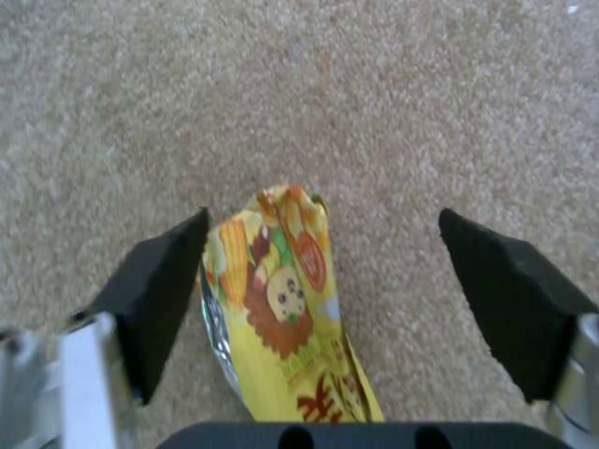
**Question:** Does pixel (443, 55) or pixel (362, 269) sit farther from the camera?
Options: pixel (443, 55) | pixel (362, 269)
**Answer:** pixel (443, 55)

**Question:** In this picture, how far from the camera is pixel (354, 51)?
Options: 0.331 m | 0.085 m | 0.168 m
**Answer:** 0.168 m

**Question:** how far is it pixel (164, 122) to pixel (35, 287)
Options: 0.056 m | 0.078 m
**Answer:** 0.078 m

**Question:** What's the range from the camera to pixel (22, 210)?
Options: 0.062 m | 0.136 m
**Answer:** 0.136 m

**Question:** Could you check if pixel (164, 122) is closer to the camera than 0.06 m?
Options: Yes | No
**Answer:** No

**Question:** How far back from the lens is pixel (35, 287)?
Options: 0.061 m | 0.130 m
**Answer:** 0.130 m

